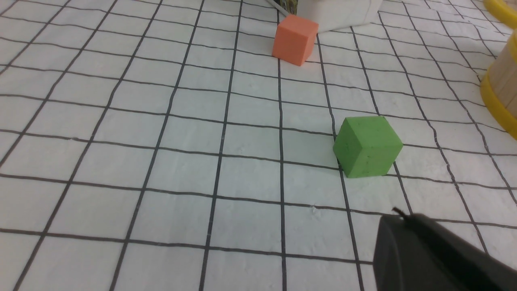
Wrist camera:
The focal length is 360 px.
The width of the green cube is 2.2 inches.
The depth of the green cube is 10.7 inches.
